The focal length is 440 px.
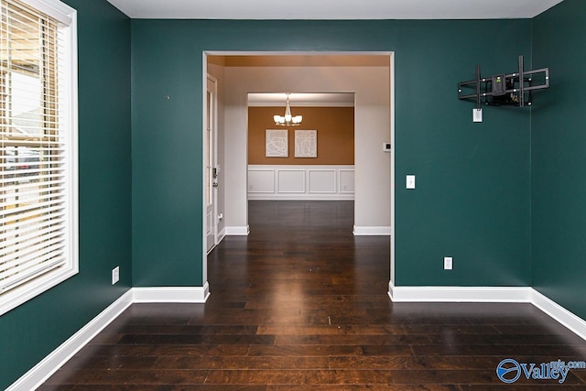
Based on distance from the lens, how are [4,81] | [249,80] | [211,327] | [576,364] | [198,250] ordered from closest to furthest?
[4,81] → [576,364] → [211,327] → [198,250] → [249,80]

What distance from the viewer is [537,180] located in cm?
366

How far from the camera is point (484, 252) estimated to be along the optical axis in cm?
379

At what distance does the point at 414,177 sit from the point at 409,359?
1.63m

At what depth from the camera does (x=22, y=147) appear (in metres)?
2.35

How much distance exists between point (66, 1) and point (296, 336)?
8.53ft

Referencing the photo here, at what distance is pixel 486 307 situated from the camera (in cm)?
365

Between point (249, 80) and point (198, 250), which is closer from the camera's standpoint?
point (198, 250)

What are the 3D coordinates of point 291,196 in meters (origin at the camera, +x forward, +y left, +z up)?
(12.37, 0.04, -0.03)

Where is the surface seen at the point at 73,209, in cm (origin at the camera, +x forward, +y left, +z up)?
(278, 139, -9)

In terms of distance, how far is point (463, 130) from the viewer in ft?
12.3

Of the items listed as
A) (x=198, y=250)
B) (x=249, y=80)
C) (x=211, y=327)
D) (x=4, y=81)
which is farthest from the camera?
(x=249, y=80)

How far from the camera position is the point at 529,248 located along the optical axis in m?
3.77

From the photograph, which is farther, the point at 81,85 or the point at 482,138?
the point at 482,138

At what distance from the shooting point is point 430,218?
3801mm

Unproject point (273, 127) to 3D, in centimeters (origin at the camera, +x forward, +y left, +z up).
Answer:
(1245, 56, 193)

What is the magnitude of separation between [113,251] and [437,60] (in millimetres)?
3081

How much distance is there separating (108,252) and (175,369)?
46.5 inches

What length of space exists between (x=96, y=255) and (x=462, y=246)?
295 cm

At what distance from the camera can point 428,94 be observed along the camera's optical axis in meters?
3.75

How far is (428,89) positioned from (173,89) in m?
2.18

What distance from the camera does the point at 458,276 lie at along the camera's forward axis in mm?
3816

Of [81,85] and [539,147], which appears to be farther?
[539,147]
